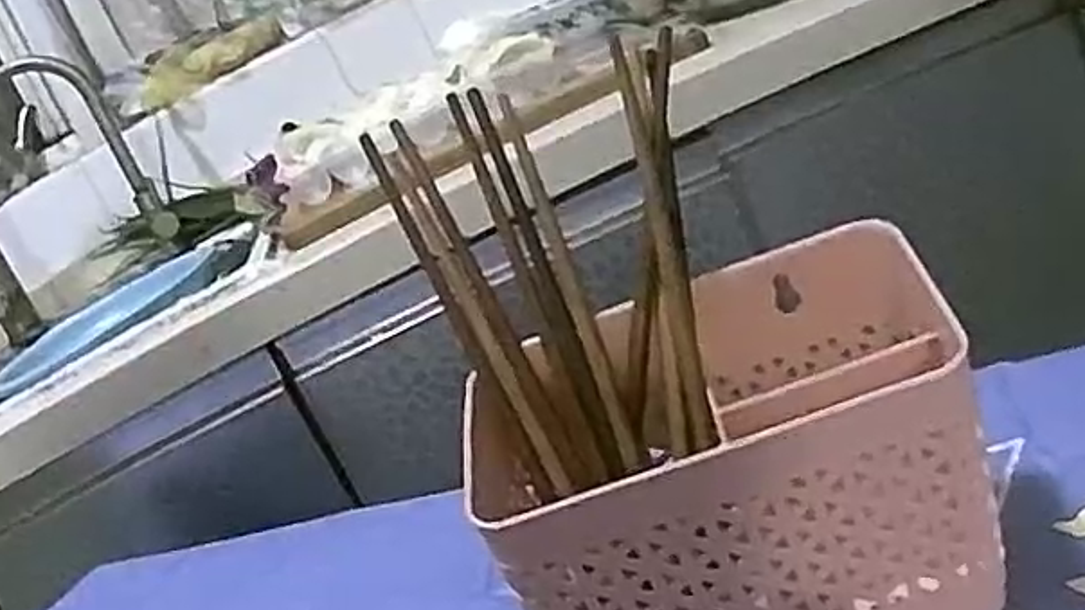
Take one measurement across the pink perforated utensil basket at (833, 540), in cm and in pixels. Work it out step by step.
Actual size ~ 15.5 cm
Edges: (498, 567), (976, 408)
Apparent size = sqrt((976 - 498)**2 + (567 - 408)**2) = 504 px
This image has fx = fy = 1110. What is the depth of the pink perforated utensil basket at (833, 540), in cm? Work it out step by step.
Distance from the camera = focal length * actual size / apparent size = 1110 * 15.5 / 504 = 34.1 cm
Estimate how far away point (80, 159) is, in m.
1.26
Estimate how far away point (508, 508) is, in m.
0.38
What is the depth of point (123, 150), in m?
1.14
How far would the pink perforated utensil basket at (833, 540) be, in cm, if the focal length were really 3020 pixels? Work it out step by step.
Distance from the camera = focal length * actual size / apparent size = 3020 * 15.5 / 504 = 92.9 cm
